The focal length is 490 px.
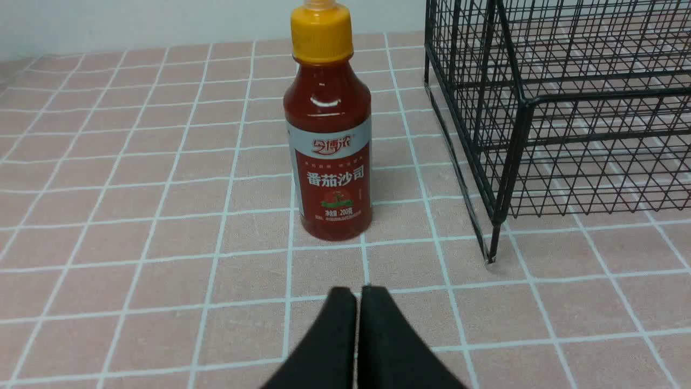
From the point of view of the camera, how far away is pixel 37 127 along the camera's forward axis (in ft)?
1.44

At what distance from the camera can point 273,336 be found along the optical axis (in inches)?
10.76

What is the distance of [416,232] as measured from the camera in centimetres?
33.1

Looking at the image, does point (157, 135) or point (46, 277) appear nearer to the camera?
point (46, 277)

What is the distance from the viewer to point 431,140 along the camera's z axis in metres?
0.41

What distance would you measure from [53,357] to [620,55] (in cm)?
54.4

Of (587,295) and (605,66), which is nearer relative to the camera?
(587,295)

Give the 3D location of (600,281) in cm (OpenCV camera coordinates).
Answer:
(15.3, 4.9, 29.6)

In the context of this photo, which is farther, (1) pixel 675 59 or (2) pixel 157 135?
(1) pixel 675 59

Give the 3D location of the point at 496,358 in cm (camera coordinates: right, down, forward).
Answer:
(7.9, 8.4, 25.9)

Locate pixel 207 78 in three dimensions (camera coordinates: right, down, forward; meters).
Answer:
(-0.142, -0.124, 0.498)

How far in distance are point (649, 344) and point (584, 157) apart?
164mm

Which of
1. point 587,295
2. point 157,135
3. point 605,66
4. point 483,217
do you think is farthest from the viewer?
point 605,66

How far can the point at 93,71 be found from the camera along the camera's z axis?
517 mm

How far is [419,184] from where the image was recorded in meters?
0.37

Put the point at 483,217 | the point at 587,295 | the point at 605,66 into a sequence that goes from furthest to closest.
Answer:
the point at 605,66 → the point at 483,217 → the point at 587,295

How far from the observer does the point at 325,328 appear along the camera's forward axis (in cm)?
9.2

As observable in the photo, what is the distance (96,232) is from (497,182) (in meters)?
0.28

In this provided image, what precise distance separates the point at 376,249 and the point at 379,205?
42mm

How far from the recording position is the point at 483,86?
0.978 ft

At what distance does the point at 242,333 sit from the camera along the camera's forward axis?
0.28 metres

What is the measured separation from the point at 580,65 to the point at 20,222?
1.672ft

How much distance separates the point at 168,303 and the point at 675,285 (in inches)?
11.91
